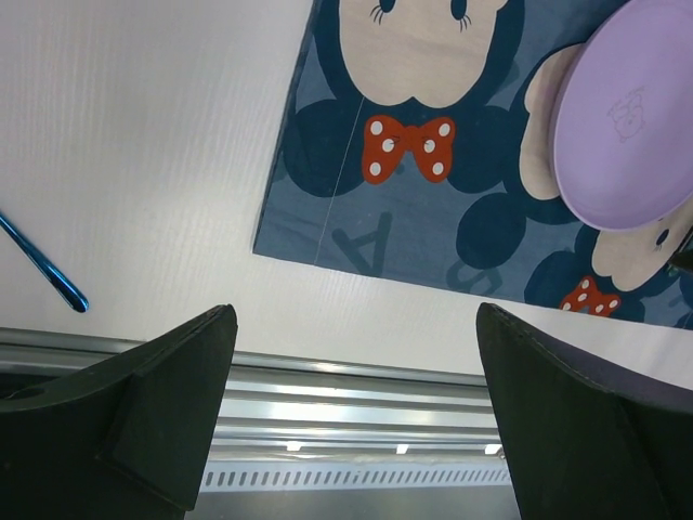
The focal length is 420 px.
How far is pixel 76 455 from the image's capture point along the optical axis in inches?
2.61

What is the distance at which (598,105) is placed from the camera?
353mm

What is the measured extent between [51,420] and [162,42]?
0.259 meters

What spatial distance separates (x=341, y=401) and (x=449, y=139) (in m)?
0.259

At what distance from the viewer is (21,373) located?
0.304 m

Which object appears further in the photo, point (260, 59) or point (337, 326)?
point (337, 326)

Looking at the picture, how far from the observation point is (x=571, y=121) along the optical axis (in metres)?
0.350

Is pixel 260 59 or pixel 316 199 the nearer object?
pixel 260 59

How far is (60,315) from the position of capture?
0.300 meters

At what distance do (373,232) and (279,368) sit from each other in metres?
0.147

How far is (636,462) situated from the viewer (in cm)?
6.4

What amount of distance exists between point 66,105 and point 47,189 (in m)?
0.055

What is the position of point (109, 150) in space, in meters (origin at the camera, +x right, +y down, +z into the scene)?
(-0.156, -0.071, 0.269)

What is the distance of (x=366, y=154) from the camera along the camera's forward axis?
31.8 cm

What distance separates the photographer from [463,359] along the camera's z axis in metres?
0.434

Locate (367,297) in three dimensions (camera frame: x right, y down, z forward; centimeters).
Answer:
(1.4, 3.2, 37.0)

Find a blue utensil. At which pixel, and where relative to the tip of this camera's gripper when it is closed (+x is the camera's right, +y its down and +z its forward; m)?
(44, 267), offset (-0.210, -0.015, 0.135)

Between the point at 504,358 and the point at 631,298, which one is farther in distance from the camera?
the point at 631,298
